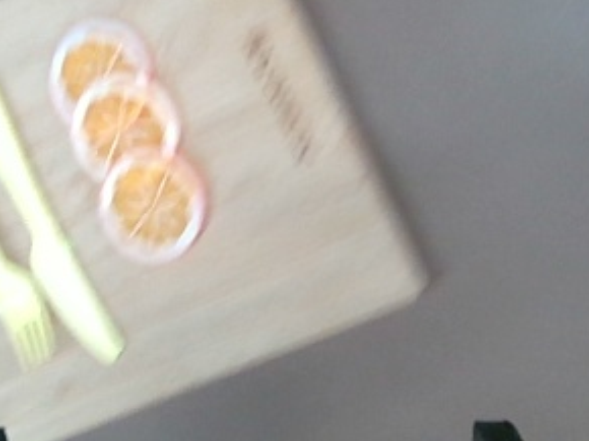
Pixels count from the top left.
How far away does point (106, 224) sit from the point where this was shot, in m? 0.425
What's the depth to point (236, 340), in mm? 427
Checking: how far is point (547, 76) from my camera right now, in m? 0.381
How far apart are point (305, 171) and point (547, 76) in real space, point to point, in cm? 12.9
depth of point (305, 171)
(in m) 0.401
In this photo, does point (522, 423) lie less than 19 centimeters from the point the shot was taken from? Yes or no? no
